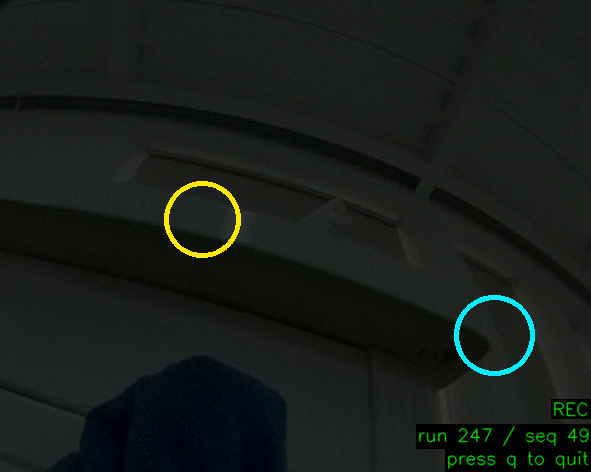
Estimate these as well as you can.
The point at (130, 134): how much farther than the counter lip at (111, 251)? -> 169.9 centimeters.
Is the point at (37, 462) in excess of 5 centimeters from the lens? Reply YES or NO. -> YES.
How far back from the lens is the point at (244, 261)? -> 18.6 centimeters.
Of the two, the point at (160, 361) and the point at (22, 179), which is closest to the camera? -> The point at (160, 361).
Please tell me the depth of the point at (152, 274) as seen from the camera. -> 18.6 centimeters.
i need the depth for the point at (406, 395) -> 19.8 centimeters.
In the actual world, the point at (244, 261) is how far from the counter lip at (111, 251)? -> 7.9 centimeters.
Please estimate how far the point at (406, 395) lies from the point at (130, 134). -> 208.1 centimeters.
